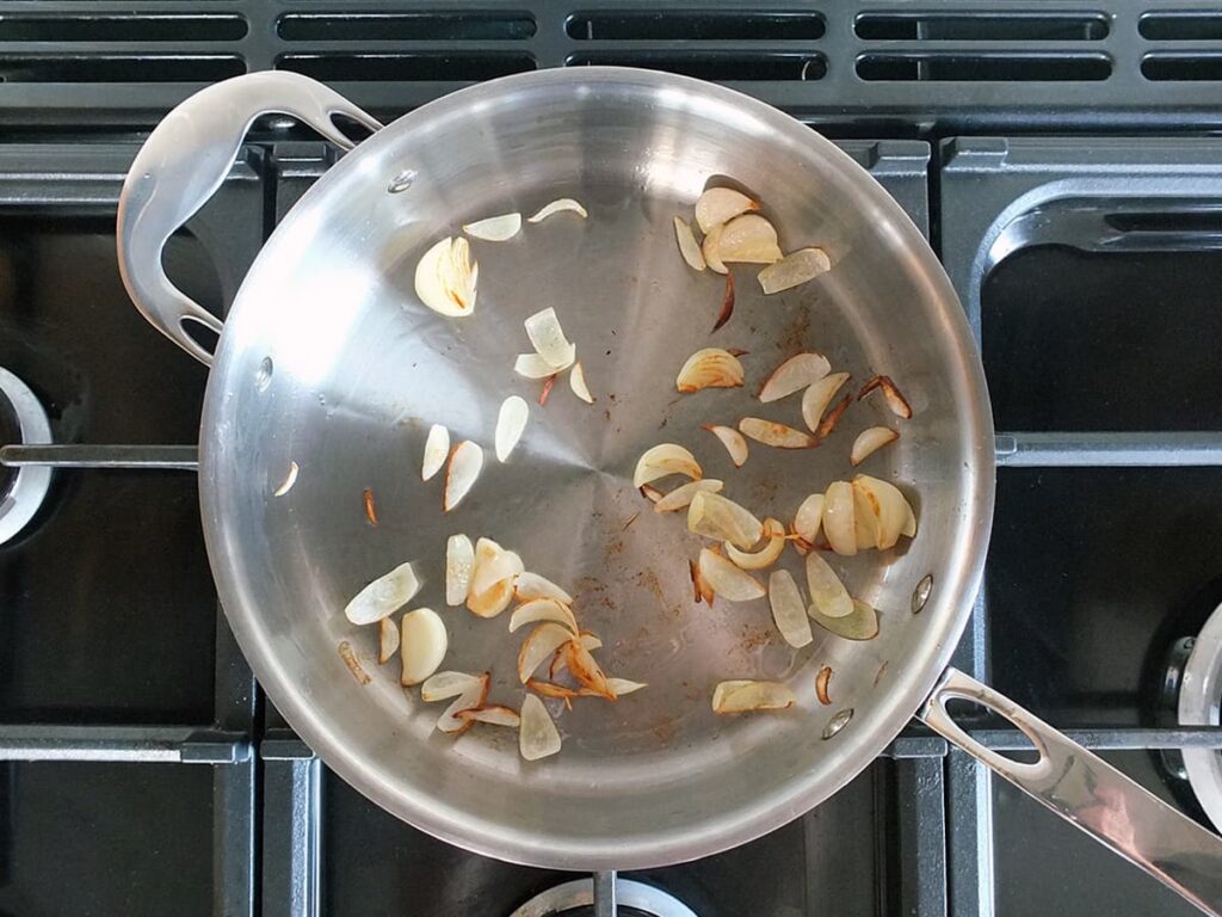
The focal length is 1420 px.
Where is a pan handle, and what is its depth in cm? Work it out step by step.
Position in the image: (199, 173)
Edges: (129, 294), (283, 71)
Apparent size = √((283 − 129)² + (294 − 71)²) = 271 px
Physical size ≈ 9.4 cm
Distance = focal length × physical size / apparent size = 1420 × 9.4 / 271 = 49.3 cm
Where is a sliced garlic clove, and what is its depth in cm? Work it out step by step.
Position in the image: (752, 696)
Edges: (713, 697), (796, 696)
Apparent size = √((796 − 713)² + (697 − 696)²) = 83 px
Physical size ≈ 3.3 cm
Distance = focal length × physical size / apparent size = 1420 × 3.3 / 83 = 56.5 cm
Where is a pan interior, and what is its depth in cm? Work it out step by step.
Position in the image: (574, 461)
Edges: (489, 88), (678, 859)
Apparent size = √((678 − 489)² + (859 − 88)²) = 794 px
Physical size ≈ 31.8 cm
Distance = focal length × physical size / apparent size = 1420 × 31.8 / 794 = 56.9 cm
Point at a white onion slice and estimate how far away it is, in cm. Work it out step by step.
Position in the image: (448, 277)
Edges: (446, 237), (450, 317)
Apparent size = √((450 − 446)² + (317 − 237)²) = 80 px
Physical size ≈ 3.3 cm
Distance = focal length × physical size / apparent size = 1420 × 3.3 / 80 = 58.6 cm
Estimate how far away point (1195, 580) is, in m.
0.552
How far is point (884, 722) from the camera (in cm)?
50.5
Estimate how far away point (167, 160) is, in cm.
48.9
